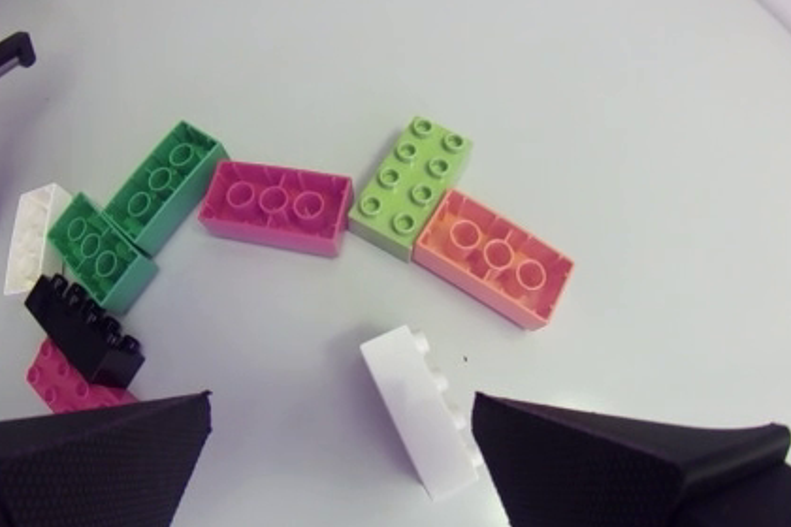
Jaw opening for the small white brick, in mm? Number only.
20
